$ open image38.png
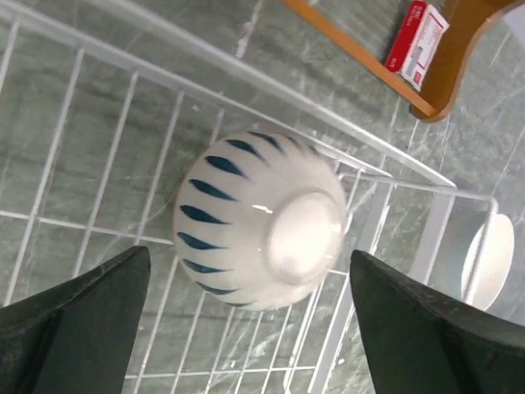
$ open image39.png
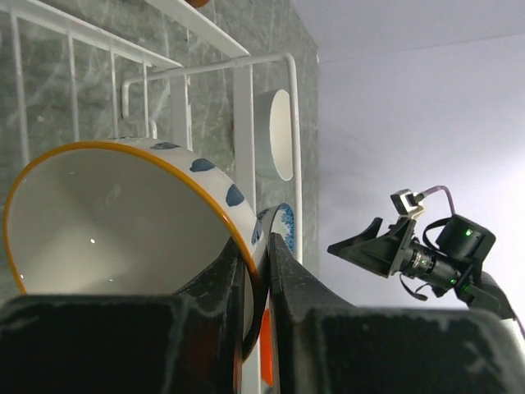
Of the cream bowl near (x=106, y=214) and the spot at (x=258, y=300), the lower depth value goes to the spot at (x=258, y=300).
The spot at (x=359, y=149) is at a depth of 89.4 cm.
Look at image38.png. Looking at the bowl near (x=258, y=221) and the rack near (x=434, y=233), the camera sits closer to the bowl.
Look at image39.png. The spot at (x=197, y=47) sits 34.4 cm from the camera.
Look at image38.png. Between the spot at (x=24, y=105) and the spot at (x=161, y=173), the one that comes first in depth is the spot at (x=24, y=105).
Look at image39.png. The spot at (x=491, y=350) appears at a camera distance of 3.0 cm.
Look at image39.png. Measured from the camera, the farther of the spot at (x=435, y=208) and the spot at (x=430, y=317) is the spot at (x=435, y=208).
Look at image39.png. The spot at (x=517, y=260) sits 76.6 cm from the camera.
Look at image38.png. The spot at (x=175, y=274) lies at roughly 27.4 cm from the camera.
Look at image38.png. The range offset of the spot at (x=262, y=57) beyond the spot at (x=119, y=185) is 4.6 cm.
